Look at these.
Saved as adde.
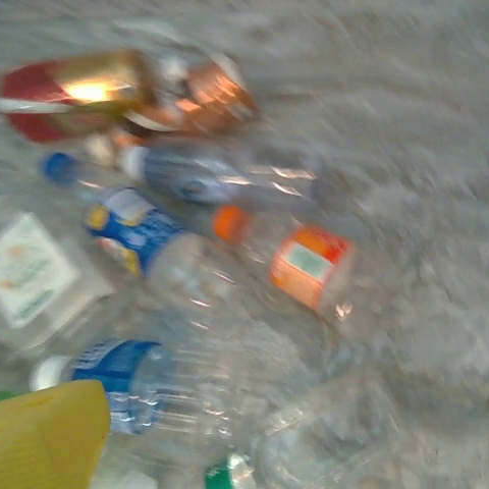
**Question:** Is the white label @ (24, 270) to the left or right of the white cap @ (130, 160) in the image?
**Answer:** left

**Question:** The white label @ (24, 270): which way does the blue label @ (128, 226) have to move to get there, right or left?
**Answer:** left

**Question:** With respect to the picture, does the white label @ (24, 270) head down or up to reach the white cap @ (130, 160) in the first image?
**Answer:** up

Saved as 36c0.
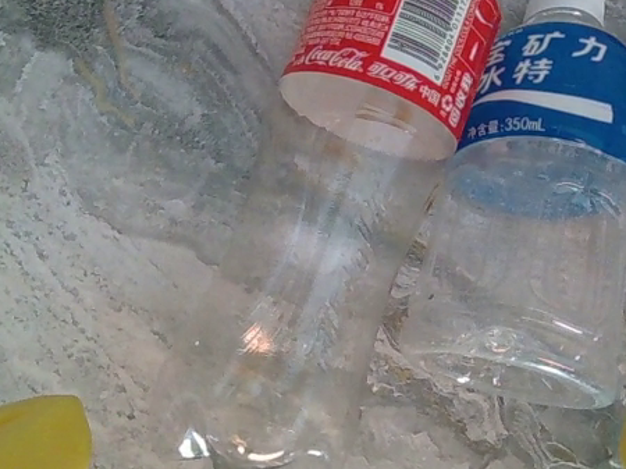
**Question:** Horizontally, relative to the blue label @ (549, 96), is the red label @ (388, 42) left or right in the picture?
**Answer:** left

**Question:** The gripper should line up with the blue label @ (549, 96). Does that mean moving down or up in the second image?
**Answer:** up

